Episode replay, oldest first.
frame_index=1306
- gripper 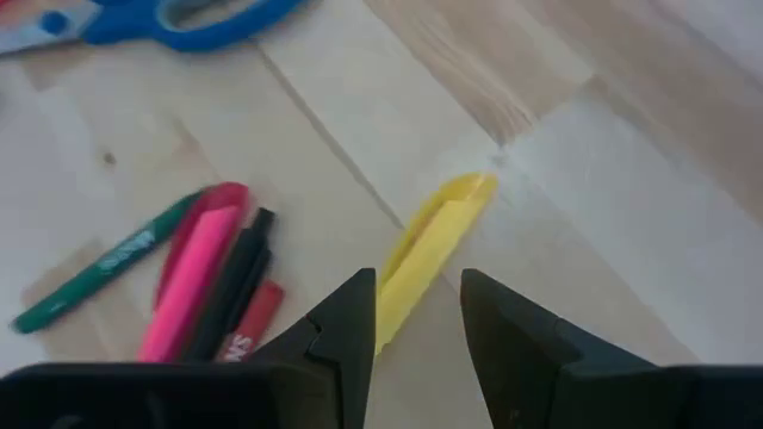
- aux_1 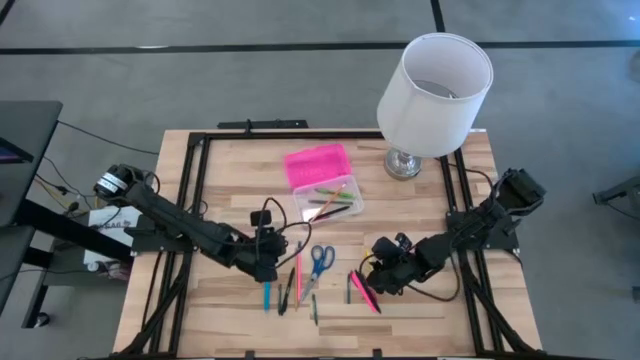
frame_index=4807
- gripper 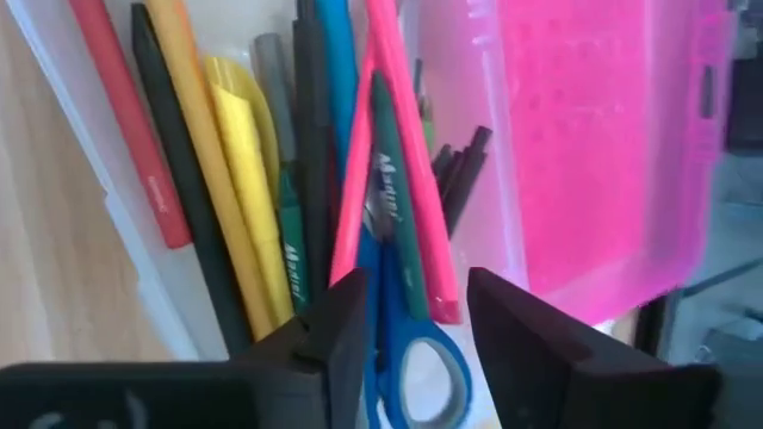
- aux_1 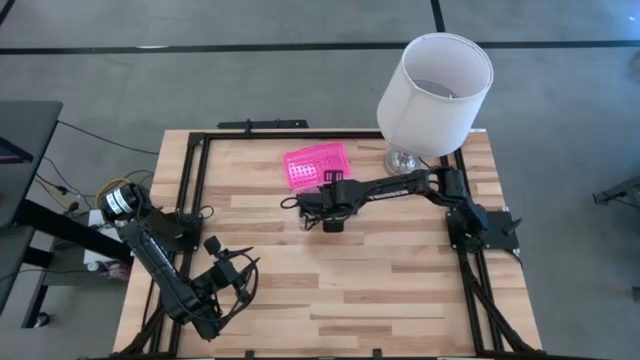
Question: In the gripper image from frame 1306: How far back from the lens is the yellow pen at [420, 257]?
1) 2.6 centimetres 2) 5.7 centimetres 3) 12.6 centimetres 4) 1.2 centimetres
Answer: 3)

